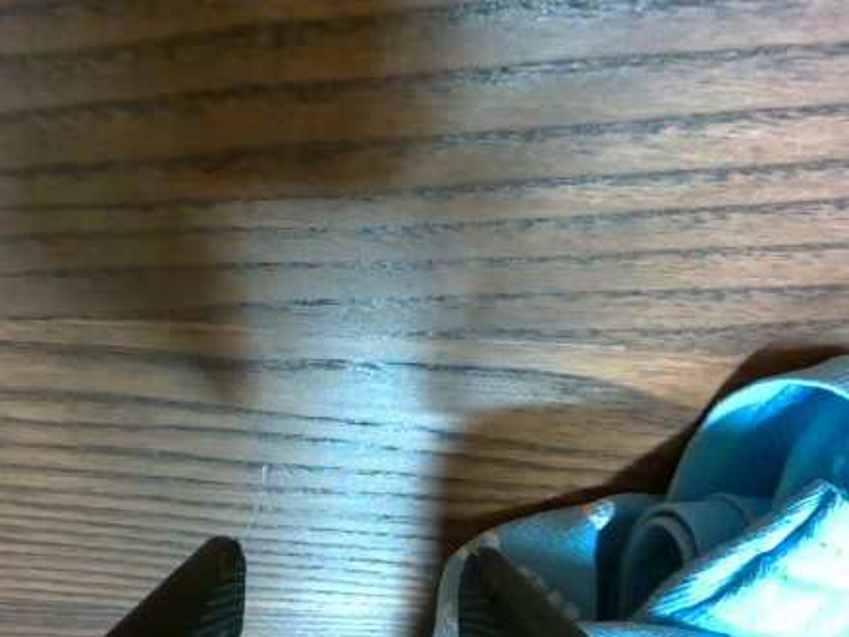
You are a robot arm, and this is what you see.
**Question:** How far would the fingers have to move in a straight line to touch the blue cloth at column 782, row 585?
(A) 7.1 centimetres
(B) 4.5 centimetres
**Answer:** (A) 7.1 centimetres

